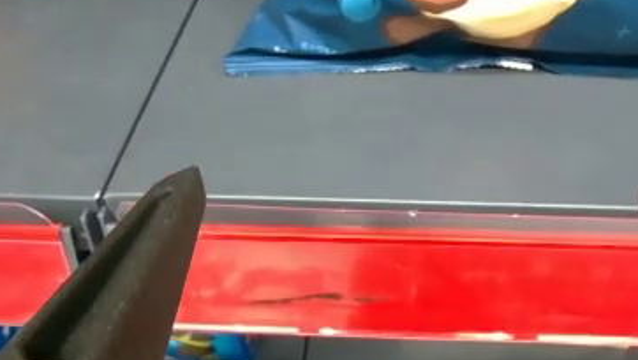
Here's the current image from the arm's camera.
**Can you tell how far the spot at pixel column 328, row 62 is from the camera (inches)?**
Looks like 10 in.

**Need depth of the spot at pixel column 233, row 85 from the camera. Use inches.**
About 10 in from the camera.

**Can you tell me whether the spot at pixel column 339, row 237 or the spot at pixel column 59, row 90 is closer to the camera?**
The spot at pixel column 339, row 237 is closer to the camera.

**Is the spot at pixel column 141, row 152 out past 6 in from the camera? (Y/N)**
Y

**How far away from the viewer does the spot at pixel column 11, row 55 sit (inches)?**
Estimated at 11 in.

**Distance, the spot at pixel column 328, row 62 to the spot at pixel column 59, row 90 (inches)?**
I get 4 in.

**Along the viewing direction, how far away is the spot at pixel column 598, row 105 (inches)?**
The camera is 9 in from the spot at pixel column 598, row 105.

